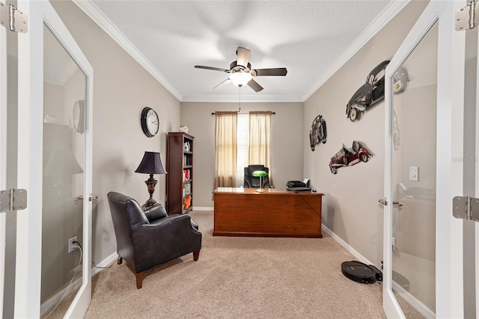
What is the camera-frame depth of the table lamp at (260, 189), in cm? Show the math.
Edges: (259, 170), (262, 192)
True size across the view ≈ 35.4 cm
Size in the image = √((262 − 259)² + (192 − 170)²) = 22 px
Focal length ≈ 190 px
Distance from the camera = focal length × true size / size in the image = 190 × 35.4 / 22 = 305.7 cm
